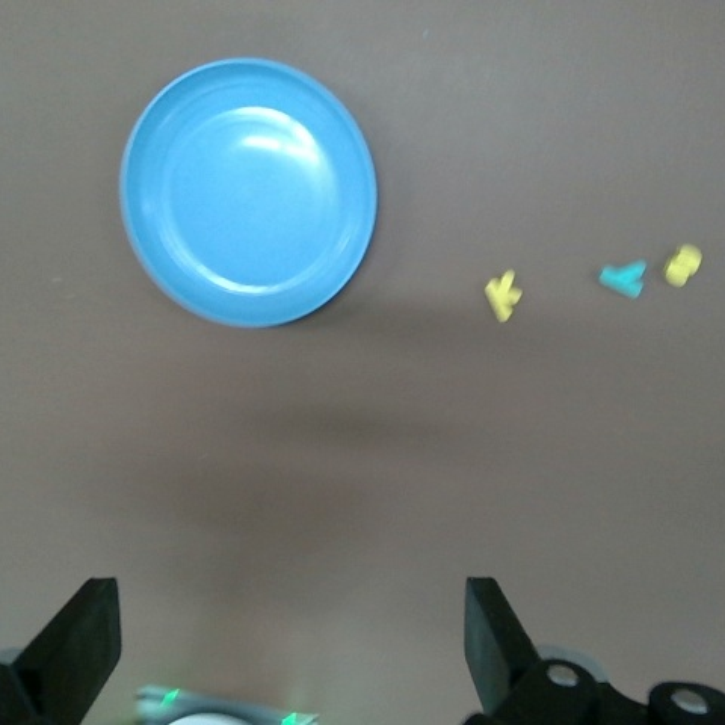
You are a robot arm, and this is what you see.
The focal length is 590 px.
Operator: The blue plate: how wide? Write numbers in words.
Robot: Twenty centimetres.
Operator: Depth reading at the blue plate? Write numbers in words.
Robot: Forty-six centimetres.
